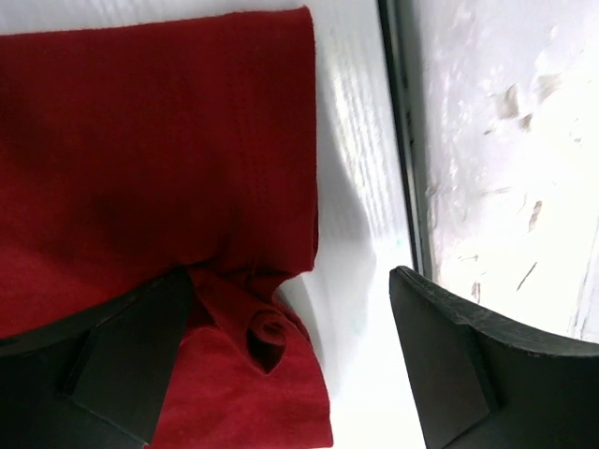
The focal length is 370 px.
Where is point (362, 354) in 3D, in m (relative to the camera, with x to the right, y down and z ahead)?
(0.033, 0.068, 0.200)

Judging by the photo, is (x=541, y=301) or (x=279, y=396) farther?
(x=541, y=301)

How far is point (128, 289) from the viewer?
12.9cm

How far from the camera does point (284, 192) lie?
4.91 inches

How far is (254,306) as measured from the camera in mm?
136

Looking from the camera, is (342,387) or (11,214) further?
(342,387)

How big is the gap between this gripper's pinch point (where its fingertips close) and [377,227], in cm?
4.3

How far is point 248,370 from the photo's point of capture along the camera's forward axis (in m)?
0.164

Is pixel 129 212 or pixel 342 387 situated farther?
pixel 342 387

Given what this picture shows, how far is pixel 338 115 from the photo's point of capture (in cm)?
13.1

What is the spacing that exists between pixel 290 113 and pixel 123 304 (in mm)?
74

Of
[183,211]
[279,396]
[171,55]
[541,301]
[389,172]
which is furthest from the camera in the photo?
[541,301]

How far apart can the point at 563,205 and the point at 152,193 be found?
0.580 feet

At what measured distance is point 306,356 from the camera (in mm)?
163

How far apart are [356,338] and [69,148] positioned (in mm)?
152

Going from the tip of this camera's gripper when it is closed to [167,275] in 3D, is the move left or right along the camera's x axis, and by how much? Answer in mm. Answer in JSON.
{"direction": "left", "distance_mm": 41}

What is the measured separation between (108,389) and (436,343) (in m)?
0.083

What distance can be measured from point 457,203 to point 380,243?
0.037m

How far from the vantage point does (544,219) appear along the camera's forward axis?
0.170m

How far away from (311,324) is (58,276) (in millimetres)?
109

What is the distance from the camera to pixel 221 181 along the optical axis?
0.392 ft

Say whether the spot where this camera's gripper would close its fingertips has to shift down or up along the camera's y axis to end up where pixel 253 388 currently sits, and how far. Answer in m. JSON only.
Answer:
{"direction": "down", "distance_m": 0.059}

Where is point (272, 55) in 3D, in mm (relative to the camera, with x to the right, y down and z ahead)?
(-8, -50, 104)

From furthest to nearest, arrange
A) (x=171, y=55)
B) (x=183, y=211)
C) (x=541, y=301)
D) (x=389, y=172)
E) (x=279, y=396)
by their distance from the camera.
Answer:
(x=541, y=301) > (x=279, y=396) > (x=389, y=172) > (x=183, y=211) > (x=171, y=55)

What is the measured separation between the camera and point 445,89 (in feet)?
0.428

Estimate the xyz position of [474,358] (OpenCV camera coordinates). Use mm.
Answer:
(36, 27, 75)

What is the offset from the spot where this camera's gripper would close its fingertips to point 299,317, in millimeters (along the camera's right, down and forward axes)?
(5, 26, 26)
